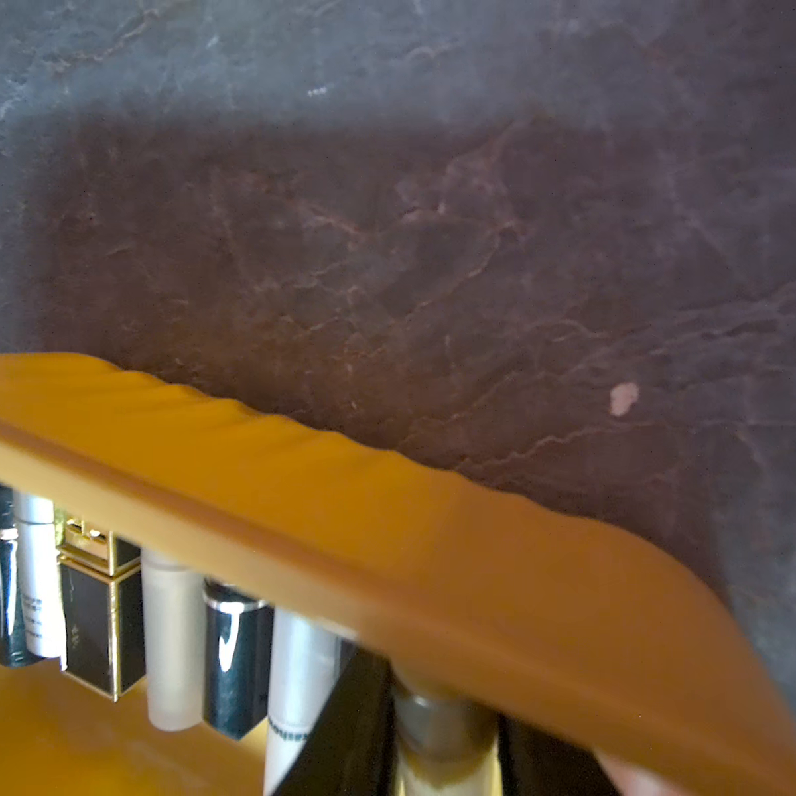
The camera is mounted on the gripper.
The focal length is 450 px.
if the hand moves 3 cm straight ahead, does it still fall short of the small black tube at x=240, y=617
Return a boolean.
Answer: false
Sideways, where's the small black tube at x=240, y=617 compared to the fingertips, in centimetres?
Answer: 5.2 cm to the left, roughly.
